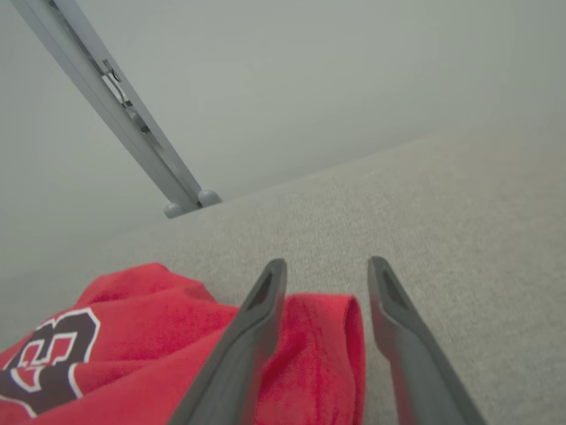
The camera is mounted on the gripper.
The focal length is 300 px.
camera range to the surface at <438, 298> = 6.3 in
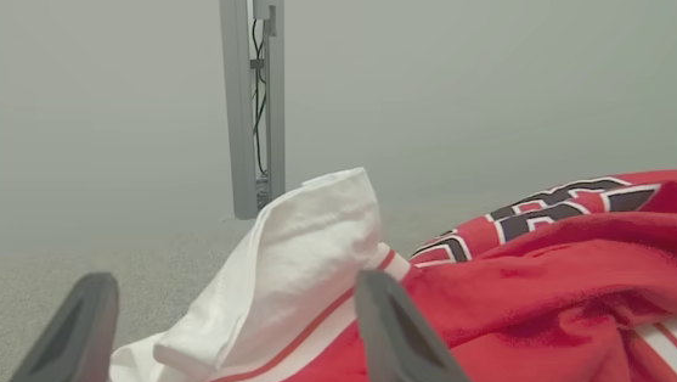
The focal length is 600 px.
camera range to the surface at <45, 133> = 25.7 in
